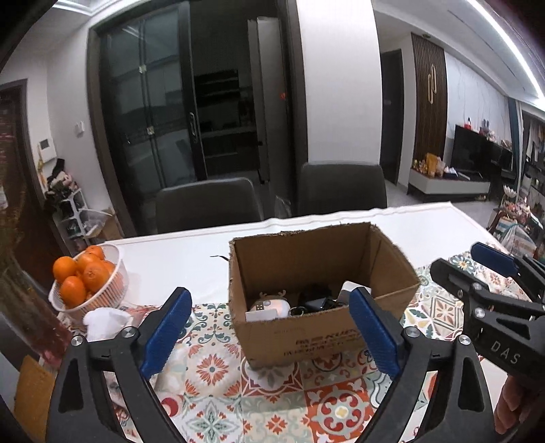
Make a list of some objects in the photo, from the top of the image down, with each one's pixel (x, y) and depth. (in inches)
1. black chair: [325, 187], 30.8 in
2. black chair: [211, 203], 26.4 in
3. orange fruit: [96, 250], 16.9 in
4. brown cardboard box: [359, 253], 13.8 in
5. orange fruit: [96, 274], 12.5 in
6. white charger: [348, 286], 12.8 in
7. white plastic basket: [113, 291], 14.2 in

